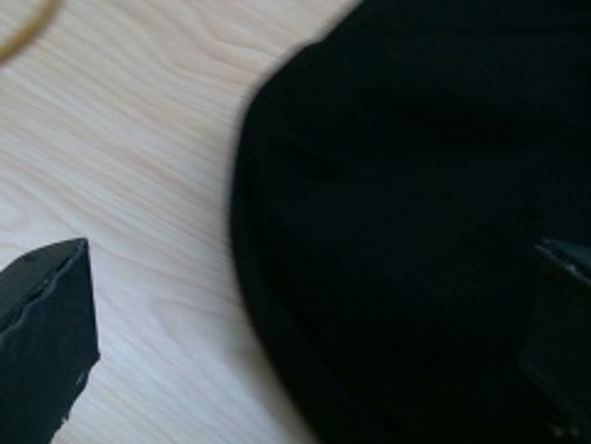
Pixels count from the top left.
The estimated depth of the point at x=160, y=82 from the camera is 217 millimetres.
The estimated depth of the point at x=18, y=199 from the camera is 177 millimetres.
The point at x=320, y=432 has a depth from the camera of 155 millimetres.
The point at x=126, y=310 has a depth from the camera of 166 millimetres.
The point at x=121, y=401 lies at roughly 153 millimetres from the camera.
